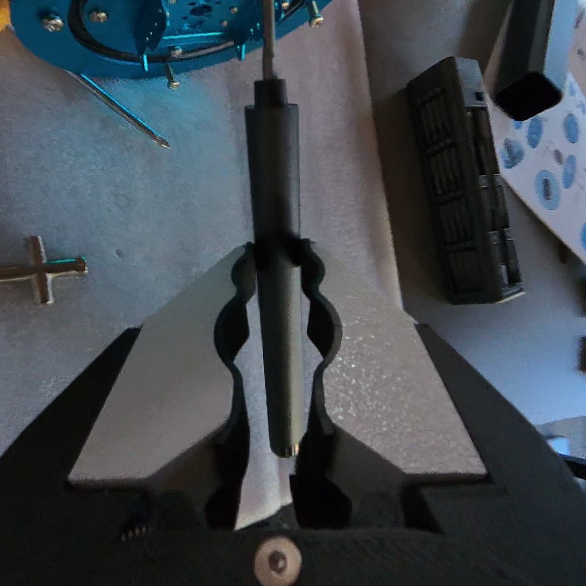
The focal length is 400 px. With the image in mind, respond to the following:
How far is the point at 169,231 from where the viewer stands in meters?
0.189

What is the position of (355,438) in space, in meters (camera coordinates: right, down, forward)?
(0.011, 0.025, 0.070)

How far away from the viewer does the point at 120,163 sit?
0.588 feet

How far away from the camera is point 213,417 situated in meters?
0.074

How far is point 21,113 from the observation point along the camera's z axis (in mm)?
159

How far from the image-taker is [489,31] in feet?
1.229

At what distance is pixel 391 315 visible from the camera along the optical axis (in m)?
0.099

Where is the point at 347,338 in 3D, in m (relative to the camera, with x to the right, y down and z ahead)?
(0.012, 0.010, 0.092)

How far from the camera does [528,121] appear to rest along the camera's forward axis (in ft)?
1.284

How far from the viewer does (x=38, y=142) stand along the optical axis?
16.2cm

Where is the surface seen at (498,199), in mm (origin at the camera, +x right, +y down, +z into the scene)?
(143, -66, 285)

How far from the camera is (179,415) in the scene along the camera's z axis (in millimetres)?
74
